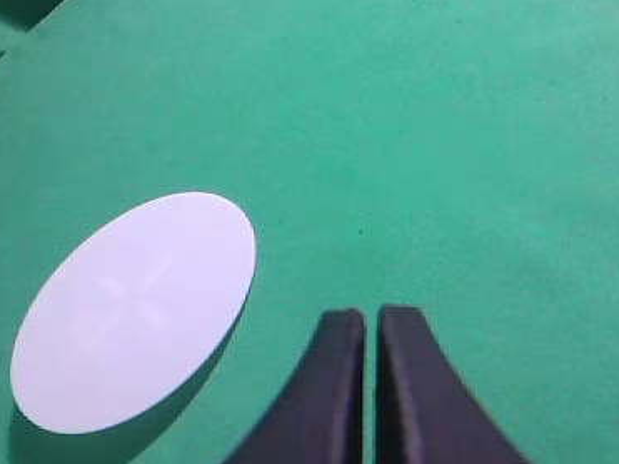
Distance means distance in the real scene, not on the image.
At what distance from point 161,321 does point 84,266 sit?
0.224 feet

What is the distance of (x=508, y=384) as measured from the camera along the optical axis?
23.9 centimetres

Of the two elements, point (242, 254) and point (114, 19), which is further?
point (114, 19)

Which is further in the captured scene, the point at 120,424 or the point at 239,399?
the point at 120,424

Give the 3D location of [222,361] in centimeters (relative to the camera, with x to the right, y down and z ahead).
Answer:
(-3.2, 4.8, 31.7)

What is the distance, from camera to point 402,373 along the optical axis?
97 millimetres

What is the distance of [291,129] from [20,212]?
199mm

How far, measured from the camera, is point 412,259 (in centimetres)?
28.8

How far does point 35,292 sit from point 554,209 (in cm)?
27.5

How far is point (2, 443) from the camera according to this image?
0.370 metres

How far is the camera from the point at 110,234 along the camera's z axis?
398 mm

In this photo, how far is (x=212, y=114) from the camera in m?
0.428

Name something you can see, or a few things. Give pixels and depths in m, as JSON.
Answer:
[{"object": "flat white plate", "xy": [134, 309], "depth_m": 0.357}]

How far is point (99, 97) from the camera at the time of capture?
525 millimetres

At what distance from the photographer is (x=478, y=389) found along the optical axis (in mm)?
244

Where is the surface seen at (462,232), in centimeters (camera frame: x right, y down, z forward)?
(5.3, 0.0, 28.0)

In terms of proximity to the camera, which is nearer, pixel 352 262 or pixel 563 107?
pixel 563 107

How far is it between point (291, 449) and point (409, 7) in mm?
325
